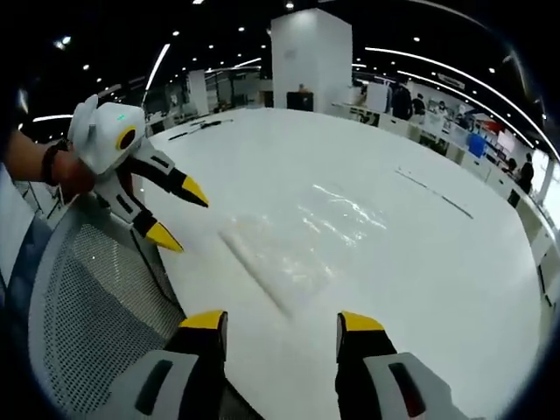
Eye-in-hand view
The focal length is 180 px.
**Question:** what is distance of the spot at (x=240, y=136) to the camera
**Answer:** 0.700 m

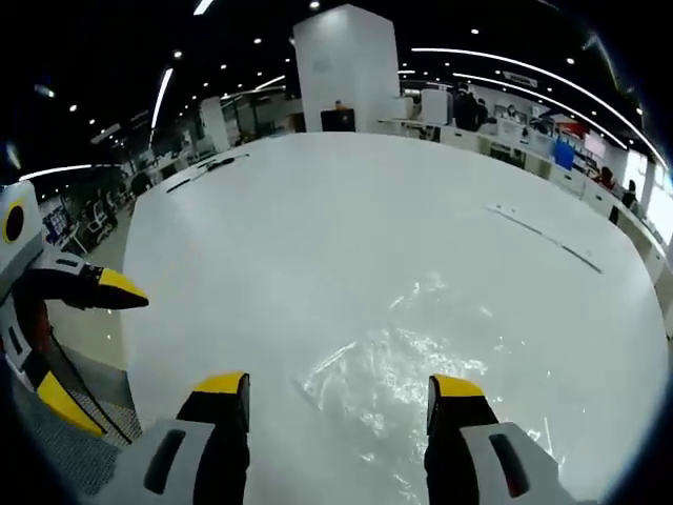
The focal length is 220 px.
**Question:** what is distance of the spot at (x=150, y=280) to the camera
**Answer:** 0.270 m

